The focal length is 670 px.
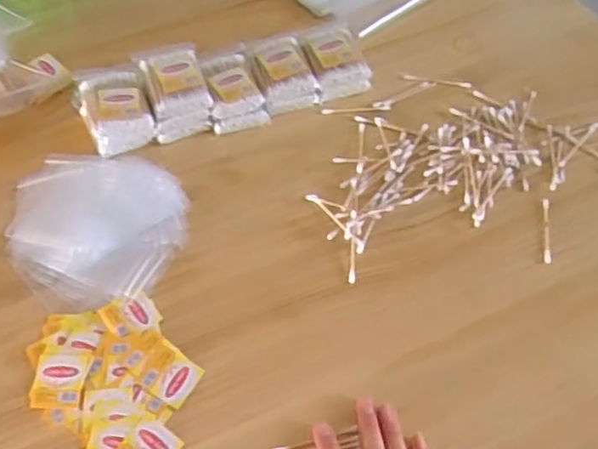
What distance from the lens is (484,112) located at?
0.714m

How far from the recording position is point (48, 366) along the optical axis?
541 millimetres

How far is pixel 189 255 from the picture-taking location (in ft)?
1.995

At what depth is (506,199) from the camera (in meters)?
0.657

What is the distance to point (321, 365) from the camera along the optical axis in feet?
1.820

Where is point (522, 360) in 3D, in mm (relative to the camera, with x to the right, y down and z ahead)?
(185, 113, 570)

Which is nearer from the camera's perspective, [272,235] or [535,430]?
[535,430]

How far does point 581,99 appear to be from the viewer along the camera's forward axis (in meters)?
0.729

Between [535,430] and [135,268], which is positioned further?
[135,268]

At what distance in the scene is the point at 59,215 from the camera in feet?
2.003

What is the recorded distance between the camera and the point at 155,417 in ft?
1.720

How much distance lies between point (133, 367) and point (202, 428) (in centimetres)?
7.5

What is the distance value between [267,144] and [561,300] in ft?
1.018

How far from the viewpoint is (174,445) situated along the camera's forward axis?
515 mm

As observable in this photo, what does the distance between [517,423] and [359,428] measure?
0.414ft

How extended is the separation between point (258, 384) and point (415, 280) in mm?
169

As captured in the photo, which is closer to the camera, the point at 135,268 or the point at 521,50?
the point at 135,268

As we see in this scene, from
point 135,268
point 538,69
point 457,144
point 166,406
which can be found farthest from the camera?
point 538,69

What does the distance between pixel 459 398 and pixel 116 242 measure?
1.055 ft

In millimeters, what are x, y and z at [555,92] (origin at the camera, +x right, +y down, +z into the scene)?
(273, -141, 737)

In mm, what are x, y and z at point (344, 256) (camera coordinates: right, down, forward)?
(41, 29, 613)

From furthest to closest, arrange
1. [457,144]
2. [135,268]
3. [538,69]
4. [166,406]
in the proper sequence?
[538,69] → [457,144] → [135,268] → [166,406]

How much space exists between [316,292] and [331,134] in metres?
0.181
